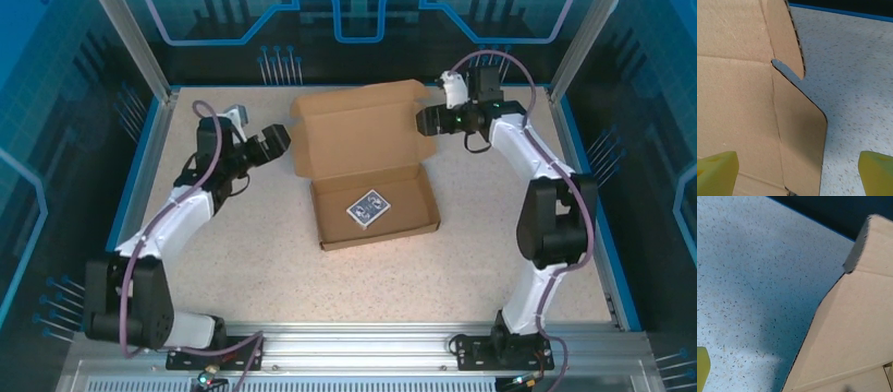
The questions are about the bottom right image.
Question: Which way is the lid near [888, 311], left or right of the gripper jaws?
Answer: Right

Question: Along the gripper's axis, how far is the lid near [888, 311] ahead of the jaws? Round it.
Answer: Around 15 cm

